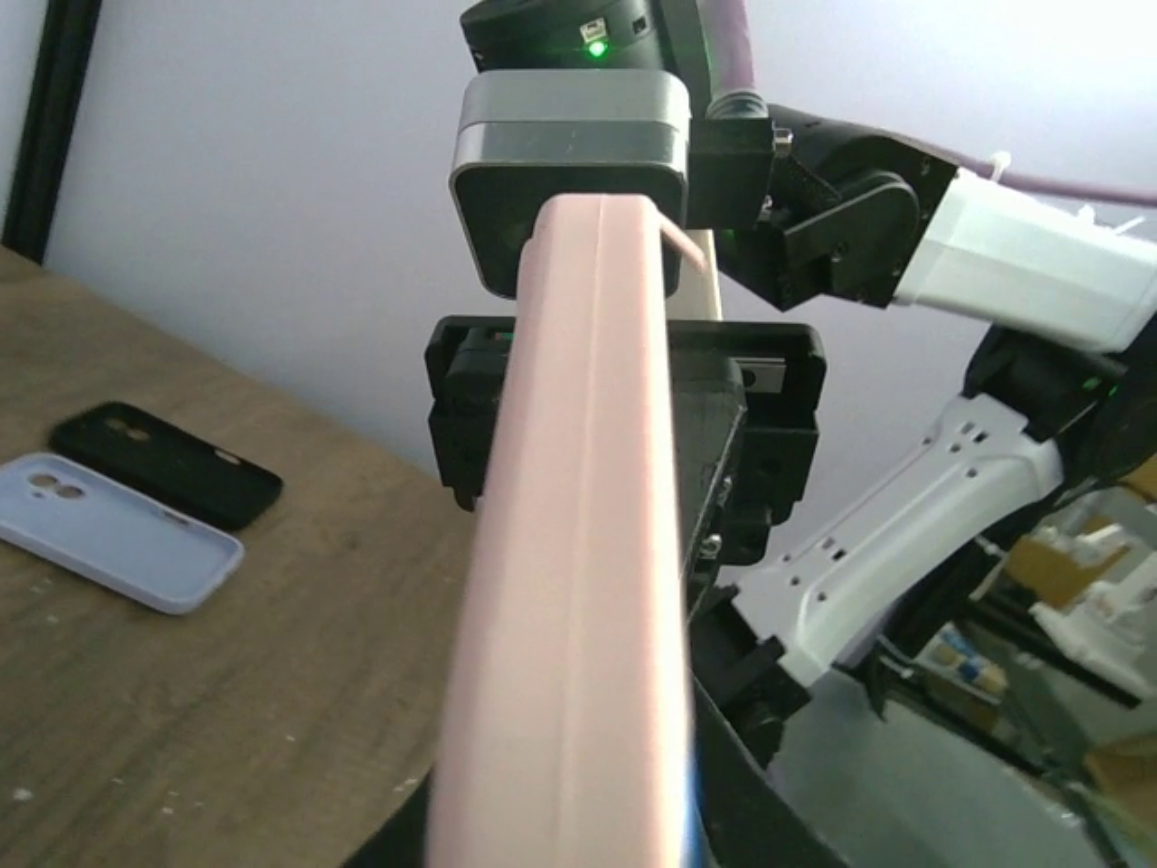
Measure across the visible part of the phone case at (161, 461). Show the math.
Actual span ≈ 15.5 cm
Edge pixels: (72, 418), (263, 510)
Apparent span = √((263 − 72)² + (510 − 418)²) = 212 px
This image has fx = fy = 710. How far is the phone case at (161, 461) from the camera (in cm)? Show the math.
Distance = focal length × actual span ÷ apparent span = 710 × 15.5 ÷ 212 = 51.9 cm
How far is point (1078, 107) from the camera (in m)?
0.587
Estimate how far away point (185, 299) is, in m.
0.759
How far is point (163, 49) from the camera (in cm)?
68.8
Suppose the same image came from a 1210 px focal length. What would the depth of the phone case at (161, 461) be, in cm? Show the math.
Distance = focal length × actual span ÷ apparent span = 1210 × 15.5 ÷ 212 = 88.5 cm
